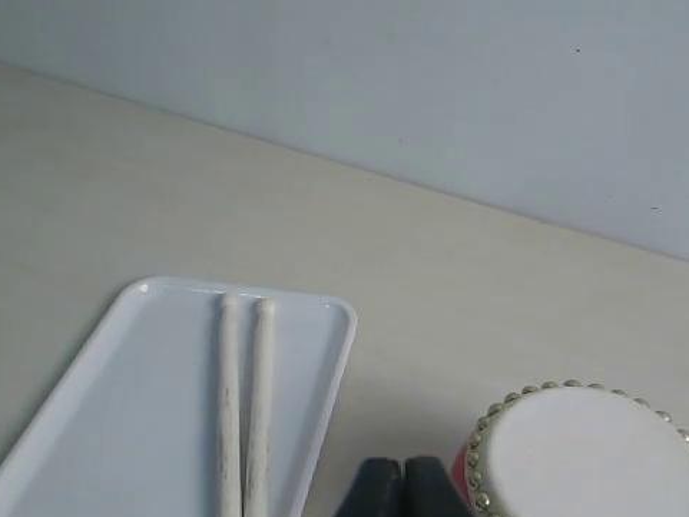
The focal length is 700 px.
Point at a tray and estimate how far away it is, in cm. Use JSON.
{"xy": [100, 499], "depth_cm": 44.0}
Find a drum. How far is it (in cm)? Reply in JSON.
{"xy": [596, 496], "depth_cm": 32.1}
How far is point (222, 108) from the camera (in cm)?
76.4
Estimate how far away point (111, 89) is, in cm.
82.4
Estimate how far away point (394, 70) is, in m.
0.637
